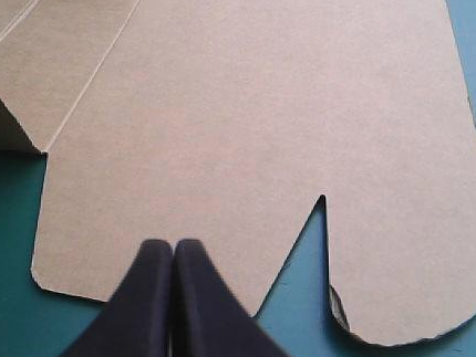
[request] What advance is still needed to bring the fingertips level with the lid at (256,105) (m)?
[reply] approx. 0.287 m
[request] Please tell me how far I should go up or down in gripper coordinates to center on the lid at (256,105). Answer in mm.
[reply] down: 51 mm
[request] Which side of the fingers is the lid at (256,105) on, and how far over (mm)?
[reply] right: 65 mm
